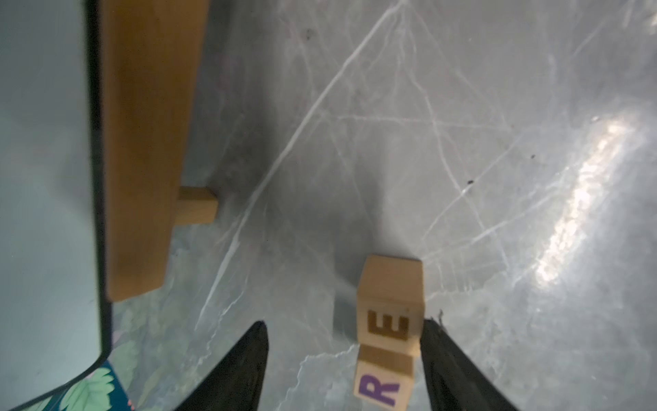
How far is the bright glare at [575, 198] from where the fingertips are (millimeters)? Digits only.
108
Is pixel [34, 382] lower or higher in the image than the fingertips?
lower
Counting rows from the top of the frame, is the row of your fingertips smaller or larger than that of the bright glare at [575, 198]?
larger
